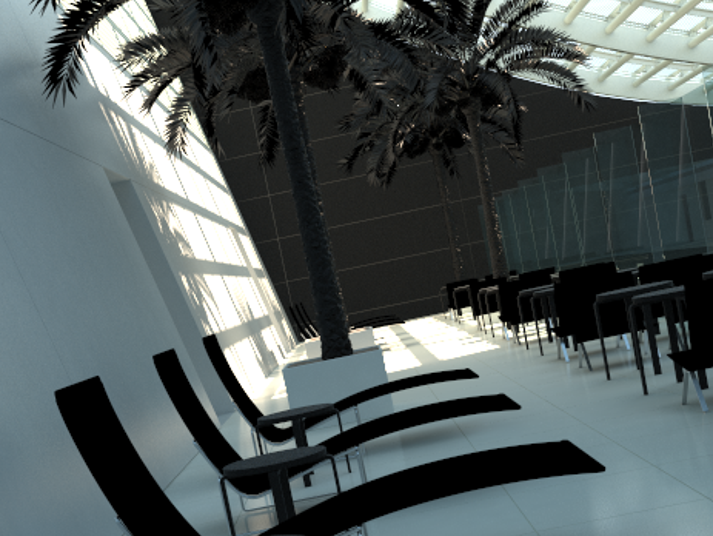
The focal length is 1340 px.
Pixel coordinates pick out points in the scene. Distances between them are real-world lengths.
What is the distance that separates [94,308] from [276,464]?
195 inches

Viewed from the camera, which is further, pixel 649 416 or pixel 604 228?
pixel 604 228

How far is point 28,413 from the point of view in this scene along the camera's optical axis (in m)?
7.86

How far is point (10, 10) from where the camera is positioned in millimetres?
14122

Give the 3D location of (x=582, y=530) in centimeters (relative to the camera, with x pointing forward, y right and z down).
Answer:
(613, 105, 121)

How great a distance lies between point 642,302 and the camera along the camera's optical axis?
10647 mm

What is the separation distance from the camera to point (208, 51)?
11815mm

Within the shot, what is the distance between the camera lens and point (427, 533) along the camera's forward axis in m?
6.78

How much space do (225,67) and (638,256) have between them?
614cm

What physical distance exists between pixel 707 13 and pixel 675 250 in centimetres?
1430

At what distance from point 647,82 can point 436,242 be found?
7.10m

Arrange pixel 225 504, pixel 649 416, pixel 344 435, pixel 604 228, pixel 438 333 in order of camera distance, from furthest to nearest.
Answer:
1. pixel 438 333
2. pixel 604 228
3. pixel 649 416
4. pixel 344 435
5. pixel 225 504

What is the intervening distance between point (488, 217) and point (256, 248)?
12584 millimetres

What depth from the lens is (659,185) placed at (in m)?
15.9

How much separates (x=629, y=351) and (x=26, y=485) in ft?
29.1

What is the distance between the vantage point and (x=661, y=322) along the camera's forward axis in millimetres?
17947

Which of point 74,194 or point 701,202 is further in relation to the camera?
point 701,202

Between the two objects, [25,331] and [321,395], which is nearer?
[25,331]

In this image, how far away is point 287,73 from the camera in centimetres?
1374

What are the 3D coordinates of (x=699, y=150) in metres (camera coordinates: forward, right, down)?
(15.54, 3.84, -1.28)

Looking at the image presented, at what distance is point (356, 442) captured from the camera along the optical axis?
7731 millimetres

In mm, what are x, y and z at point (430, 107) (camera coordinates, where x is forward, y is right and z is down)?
(26850, 1420, -3065)

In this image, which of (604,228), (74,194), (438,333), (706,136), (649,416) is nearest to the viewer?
(649,416)
